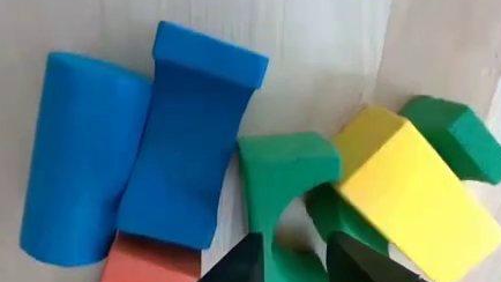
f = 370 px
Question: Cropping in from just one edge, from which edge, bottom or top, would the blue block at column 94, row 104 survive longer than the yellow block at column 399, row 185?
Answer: Bottom.

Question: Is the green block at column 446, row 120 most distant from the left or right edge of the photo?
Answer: Left.

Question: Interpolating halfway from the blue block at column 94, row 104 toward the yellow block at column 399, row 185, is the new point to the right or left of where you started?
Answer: Right.

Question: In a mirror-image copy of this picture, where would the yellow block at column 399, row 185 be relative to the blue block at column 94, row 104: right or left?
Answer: Left.

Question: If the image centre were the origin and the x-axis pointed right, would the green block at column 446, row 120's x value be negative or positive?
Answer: Positive.

